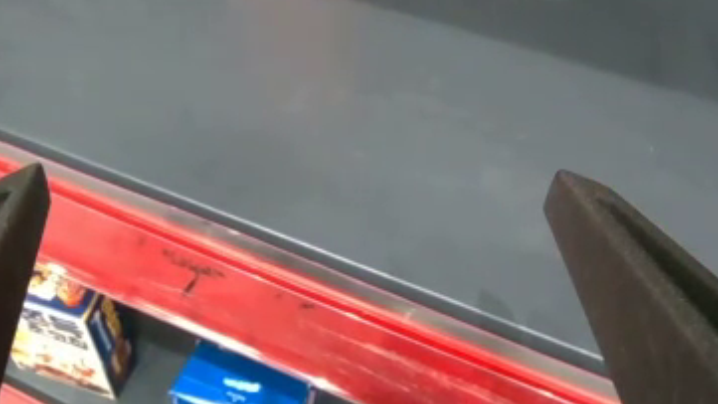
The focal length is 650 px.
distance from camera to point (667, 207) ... 29.6 cm
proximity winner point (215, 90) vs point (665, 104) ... point (215, 90)
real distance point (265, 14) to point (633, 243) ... 25.4 cm
